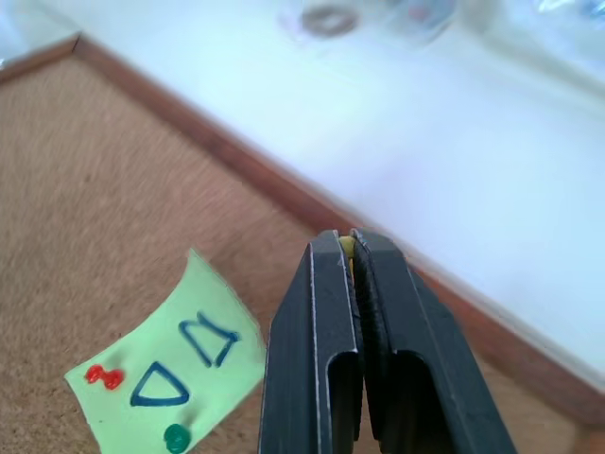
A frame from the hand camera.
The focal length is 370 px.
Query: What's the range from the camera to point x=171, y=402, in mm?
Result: 142 mm
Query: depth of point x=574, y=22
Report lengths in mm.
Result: 287 mm
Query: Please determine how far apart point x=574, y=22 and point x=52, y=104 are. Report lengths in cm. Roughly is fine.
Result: 39 cm
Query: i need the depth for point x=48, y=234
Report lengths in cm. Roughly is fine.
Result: 18 cm
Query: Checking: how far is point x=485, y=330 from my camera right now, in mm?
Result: 164 mm
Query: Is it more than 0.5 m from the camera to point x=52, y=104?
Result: Nope
